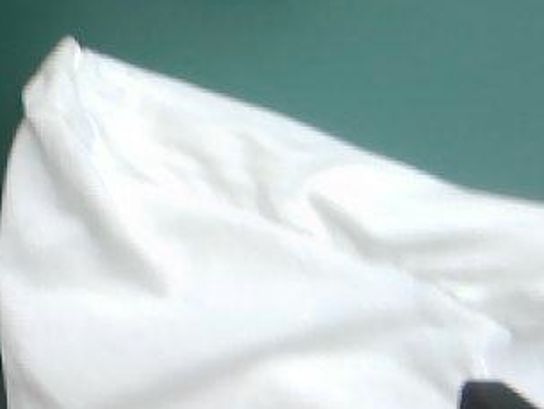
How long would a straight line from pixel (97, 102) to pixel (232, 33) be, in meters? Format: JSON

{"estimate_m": 0.067}

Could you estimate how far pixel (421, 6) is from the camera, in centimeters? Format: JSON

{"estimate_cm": 38.7}

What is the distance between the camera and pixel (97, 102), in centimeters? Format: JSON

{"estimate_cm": 35.8}

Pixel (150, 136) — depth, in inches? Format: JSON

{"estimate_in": 14.2}

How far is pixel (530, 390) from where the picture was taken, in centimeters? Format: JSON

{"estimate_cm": 33.5}

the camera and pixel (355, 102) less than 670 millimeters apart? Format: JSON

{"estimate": true}

